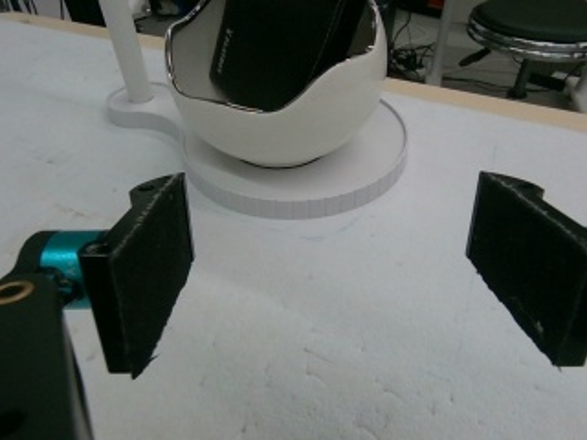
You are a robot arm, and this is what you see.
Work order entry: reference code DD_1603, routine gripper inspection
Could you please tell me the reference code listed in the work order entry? The reference code listed is DD_1603.
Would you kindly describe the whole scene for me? Two black gripper fingers reach in from the left and right over a white surface. Beyond them, a white bowl with a wavy, shiny rim sits on a round white base and holds a dark object. A dark-seated stool and some cables can be seen in the background.
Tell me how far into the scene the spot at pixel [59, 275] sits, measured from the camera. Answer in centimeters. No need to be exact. ~8 cm.
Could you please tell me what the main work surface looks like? A white, slightly scuffed tabletop
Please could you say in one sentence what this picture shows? The picture shows an open black gripper facing a white, wavy-rimmed bowl with a black item inside, set on a round white base.
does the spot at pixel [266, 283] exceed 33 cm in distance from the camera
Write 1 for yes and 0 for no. 0
